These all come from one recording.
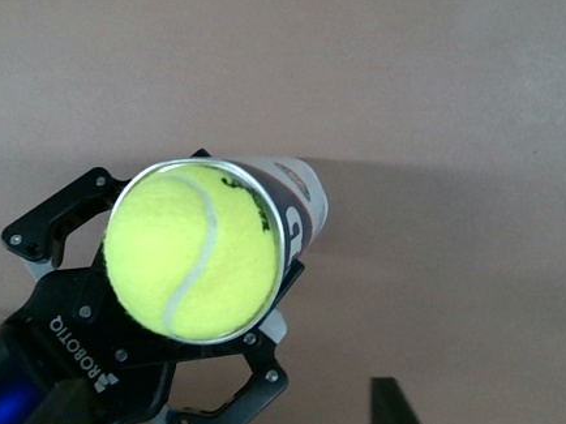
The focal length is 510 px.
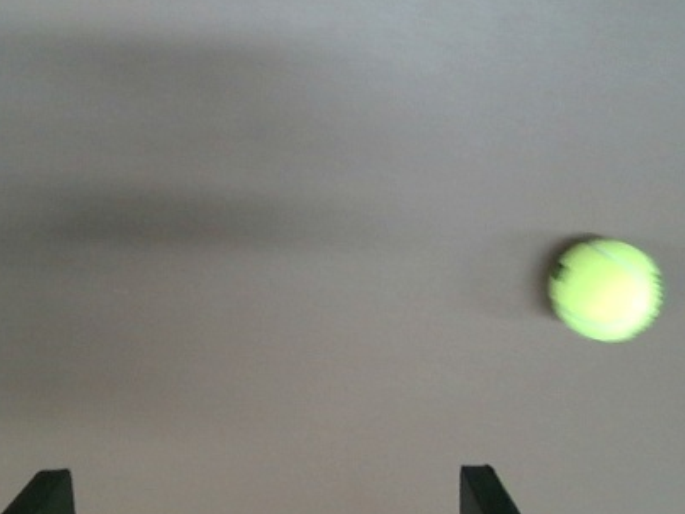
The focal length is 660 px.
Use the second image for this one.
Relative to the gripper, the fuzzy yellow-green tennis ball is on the right.
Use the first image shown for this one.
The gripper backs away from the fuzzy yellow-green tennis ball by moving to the right.
